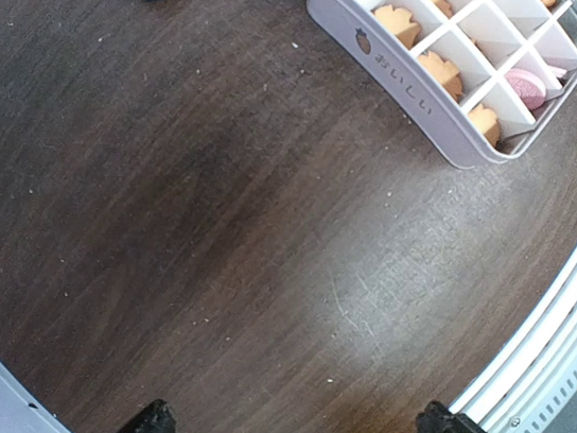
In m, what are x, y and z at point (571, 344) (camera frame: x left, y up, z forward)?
(-0.272, -0.118, 0.253)

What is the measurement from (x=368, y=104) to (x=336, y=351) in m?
0.179

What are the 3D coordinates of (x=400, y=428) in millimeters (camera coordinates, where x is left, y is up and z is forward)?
(-93, -173, 249)

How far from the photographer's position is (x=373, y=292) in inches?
9.64

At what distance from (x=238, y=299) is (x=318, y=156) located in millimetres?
113

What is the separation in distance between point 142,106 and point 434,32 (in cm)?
20.2

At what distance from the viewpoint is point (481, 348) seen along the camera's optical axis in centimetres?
25.0

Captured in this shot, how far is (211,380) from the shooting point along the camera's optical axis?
24.1cm

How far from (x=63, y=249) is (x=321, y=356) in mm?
211

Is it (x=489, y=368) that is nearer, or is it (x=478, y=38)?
(x=478, y=38)

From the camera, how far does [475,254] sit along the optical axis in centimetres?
24.8

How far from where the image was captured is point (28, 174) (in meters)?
0.232

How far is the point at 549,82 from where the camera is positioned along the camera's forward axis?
199mm

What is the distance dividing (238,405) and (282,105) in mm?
222

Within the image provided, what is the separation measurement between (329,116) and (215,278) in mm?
137

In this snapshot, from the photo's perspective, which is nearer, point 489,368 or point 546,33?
point 546,33

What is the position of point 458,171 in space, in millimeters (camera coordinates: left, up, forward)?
(-127, 35, 245)

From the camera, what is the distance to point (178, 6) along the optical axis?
0.234 meters

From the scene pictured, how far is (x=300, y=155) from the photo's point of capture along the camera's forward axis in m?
0.241

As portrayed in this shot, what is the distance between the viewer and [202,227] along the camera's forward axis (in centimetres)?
23.9
